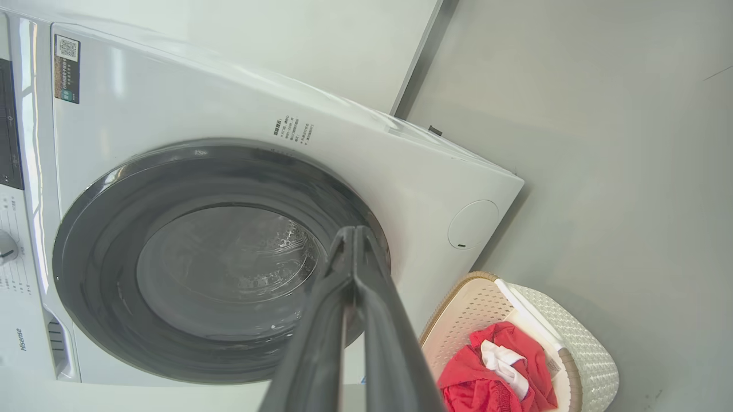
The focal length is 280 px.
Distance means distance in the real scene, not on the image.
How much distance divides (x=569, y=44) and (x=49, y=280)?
38.15 inches

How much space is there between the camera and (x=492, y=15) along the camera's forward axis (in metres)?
0.766

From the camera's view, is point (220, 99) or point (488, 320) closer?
point (220, 99)

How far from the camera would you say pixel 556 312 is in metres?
0.384

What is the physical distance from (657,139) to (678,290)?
0.207 meters

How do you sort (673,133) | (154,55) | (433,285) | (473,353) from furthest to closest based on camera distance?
(433,285)
(473,353)
(673,133)
(154,55)

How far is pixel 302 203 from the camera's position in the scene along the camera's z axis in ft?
1.385

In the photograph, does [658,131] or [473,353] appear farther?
[473,353]

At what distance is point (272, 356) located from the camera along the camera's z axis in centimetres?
56.7

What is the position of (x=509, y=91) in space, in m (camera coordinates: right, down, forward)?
(0.335, -0.320, 0.657)

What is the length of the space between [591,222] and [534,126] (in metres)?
0.241

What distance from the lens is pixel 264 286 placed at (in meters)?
0.557

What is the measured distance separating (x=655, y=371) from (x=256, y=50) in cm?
108.9

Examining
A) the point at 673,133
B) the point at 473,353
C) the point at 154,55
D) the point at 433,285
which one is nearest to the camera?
the point at 154,55

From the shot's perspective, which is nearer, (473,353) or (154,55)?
(154,55)

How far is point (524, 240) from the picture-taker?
545 millimetres

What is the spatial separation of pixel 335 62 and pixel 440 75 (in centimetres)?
36.1

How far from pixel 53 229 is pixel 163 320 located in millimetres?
207

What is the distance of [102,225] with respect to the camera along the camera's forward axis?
13.93 inches

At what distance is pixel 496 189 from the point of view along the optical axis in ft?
1.683

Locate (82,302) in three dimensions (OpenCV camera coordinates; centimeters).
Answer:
(-40.5, 10.7, 38.8)

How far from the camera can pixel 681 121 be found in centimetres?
35.2

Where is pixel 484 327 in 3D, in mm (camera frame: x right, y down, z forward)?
(225, 190, 536)
